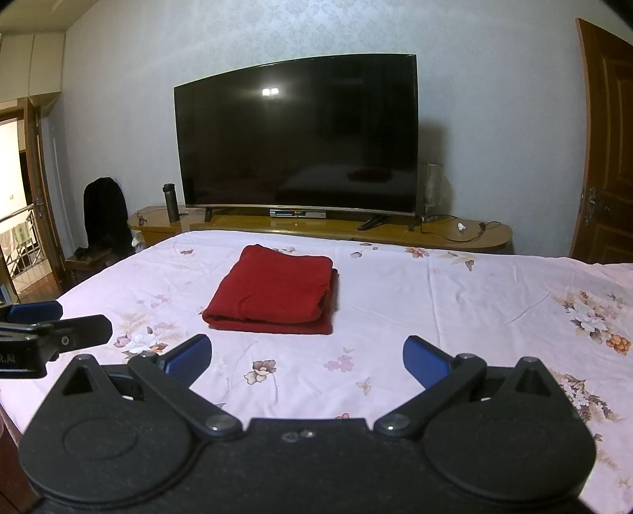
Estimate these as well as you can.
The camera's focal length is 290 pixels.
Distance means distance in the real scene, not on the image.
| the spot at <534, 113> to the spot at <282, 358> straight line | 1571 millimeters |
| depth at the spot at <260, 211> | 1418 millimeters |
| est. distance the spot at <65, 240> to the spot at <336, 266> | 3033 millimeters |
| range to the spot at <336, 266> | 705 millimeters |
| point-to-point distance the spot at <97, 252>–the spot at <212, 255> | 1937 millimeters |
